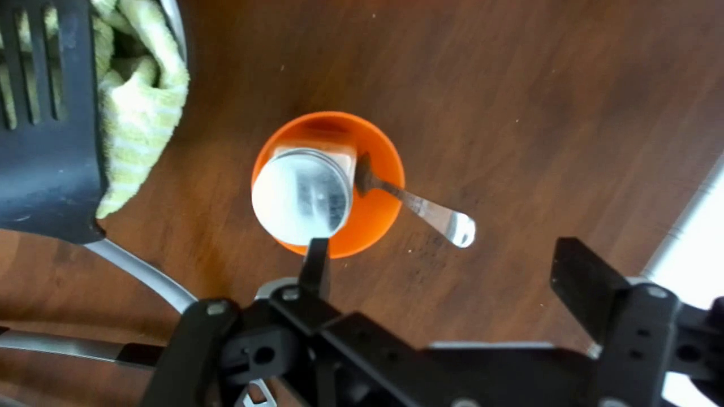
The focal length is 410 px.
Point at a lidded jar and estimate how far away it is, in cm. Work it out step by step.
Pixel: (302, 195)
Edge pixels: (254, 182), (352, 192)
Size in pixels = √((352 − 254)² + (192 − 182)²) = 99 px
Physical size ≈ 4.6 cm
Depth = focal length × physical size ÷ size in pixels = 410 × 4.6 ÷ 99 = 19.1 cm
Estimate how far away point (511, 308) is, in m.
0.354
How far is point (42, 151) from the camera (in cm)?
17.2
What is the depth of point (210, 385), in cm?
8.3
